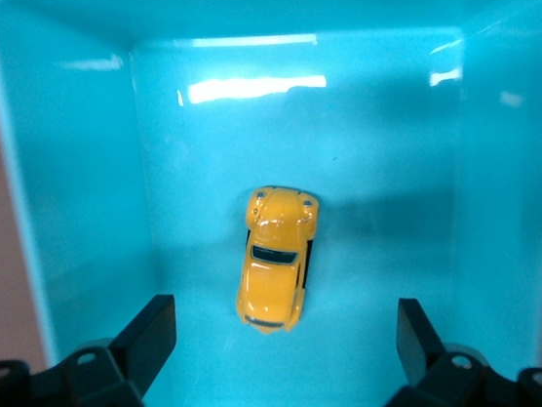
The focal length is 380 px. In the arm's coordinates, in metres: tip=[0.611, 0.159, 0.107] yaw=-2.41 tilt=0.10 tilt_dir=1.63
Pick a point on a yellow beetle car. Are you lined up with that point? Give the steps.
Yellow beetle car: at (281, 216)
Where the gripper would land: (303, 249)
Error right in the image ≈ -0.014 m
Error up in the image ≈ 0.022 m
Image right, in the arm's axes = (cos(yaw), sin(yaw)) = (cos(-2.41), sin(-2.41)) = (-0.744, -0.668)
Image up, in the arm's axes = (-sin(yaw), cos(yaw)) = (0.668, -0.744)
Move = error right · image right + error up · image up = -0.014 · (-0.744, -0.668) + 0.022 · (0.668, -0.744) = (0.025, -0.007) m
Target = tip + move = (0.611, 0.159) + (0.025, -0.007) = (0.636, 0.152) m
Distance to move = √(0.025² + (-0.007)²) = 0.026 m
Lined up (within 0.02 m)? 0.026 ≥ 0.02, so no
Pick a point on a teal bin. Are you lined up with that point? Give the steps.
Teal bin: at (400, 89)
Where the gripper would land: (303, 249)
Error right in the image ≈ 0.064 m
Error up in the image ≈ 0.103 m
Image right, in the arm's axes = (cos(yaw), sin(yaw)) = (cos(-2.41), sin(-2.41)) = (-0.744, -0.668)
Image up, in the arm's axes = (-sin(yaw), cos(yaw)) = (0.668, -0.744)
Move = error right · image right + error up · image up = 0.064 · (-0.744, -0.668) + 0.103 · (0.668, -0.744) = (0.021, -0.119) m
Target = tip + move = (0.611, 0.159) + (0.021, -0.119) = (0.632, 0.040) m
Distance to move = √(0.021² + (-0.119)²) = 0.121 m
Lined up (within 0.02 m)? 0.121 ≥ 0.02, so no
